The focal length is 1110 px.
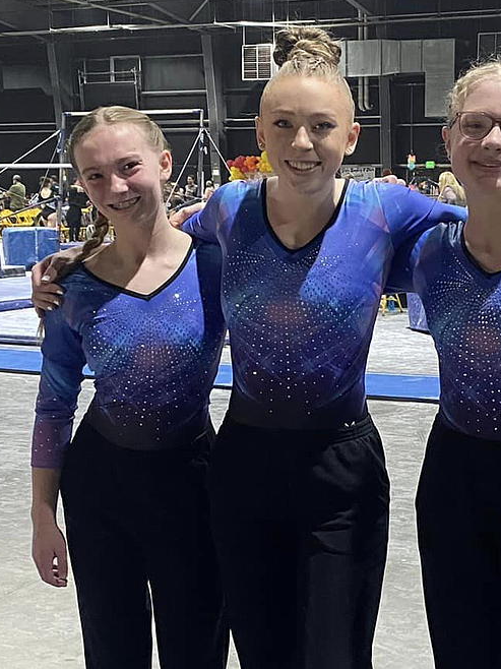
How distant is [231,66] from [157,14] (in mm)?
2050

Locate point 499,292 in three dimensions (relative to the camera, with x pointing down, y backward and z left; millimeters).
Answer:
(-67, -1740, -398)

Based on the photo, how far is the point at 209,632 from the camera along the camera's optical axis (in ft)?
6.61

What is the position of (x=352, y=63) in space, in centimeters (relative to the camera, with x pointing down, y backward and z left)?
(-588, -2430, -224)

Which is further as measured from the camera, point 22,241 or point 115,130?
point 22,241

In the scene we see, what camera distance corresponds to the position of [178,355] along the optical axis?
196cm

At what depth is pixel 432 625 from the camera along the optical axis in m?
1.83

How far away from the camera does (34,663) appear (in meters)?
3.18

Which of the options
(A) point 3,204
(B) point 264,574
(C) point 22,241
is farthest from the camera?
(A) point 3,204

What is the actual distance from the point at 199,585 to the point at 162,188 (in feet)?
2.36

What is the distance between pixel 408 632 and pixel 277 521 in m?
1.67

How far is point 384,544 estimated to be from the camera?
6.32 ft

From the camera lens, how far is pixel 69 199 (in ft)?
56.6

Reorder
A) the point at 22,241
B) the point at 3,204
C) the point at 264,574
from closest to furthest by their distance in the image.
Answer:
1. the point at 264,574
2. the point at 22,241
3. the point at 3,204

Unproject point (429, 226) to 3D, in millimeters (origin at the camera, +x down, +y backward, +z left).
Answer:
(-189, -1921, -313)

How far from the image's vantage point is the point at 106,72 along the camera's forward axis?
1120 inches

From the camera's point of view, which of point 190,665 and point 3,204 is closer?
point 190,665

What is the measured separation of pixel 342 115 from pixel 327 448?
0.55 m

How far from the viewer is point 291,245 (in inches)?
73.6

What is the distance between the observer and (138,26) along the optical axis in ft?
85.8

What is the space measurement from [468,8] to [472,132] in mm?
23814

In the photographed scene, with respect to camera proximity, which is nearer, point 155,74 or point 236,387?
point 236,387

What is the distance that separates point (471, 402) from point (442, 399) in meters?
0.10
